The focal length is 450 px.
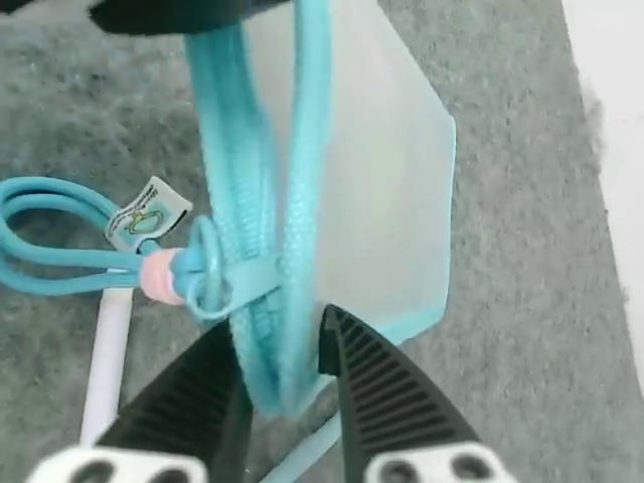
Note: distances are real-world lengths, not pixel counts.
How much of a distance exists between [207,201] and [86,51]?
0.082m

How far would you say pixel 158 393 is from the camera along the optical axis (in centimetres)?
9.1

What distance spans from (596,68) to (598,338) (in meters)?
0.228

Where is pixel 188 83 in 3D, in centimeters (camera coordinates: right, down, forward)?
(-6.9, -7.7, 22.0)

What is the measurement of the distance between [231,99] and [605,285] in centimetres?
37.2

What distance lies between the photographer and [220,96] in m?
0.102

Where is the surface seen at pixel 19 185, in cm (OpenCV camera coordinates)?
(-12.4, -2.2, 18.1)

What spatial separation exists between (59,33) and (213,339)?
0.165 meters

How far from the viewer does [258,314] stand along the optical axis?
11.3 cm

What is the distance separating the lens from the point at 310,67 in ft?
0.359

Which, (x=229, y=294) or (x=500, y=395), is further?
(x=500, y=395)

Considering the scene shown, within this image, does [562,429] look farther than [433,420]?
Yes

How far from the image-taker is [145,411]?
8.6 cm

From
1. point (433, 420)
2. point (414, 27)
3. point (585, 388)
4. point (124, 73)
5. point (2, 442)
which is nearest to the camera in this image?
point (433, 420)

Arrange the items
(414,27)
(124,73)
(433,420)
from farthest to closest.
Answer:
(414,27), (124,73), (433,420)

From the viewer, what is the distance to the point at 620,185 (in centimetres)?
39.1

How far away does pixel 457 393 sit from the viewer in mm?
282

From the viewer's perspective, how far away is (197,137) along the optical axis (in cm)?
21.9

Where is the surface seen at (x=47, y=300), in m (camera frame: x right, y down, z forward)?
(-0.114, 0.024, 0.184)

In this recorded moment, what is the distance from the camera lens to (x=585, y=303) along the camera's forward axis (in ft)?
1.177

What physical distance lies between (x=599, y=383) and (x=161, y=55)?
1.253 ft

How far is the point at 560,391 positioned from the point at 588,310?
71 mm
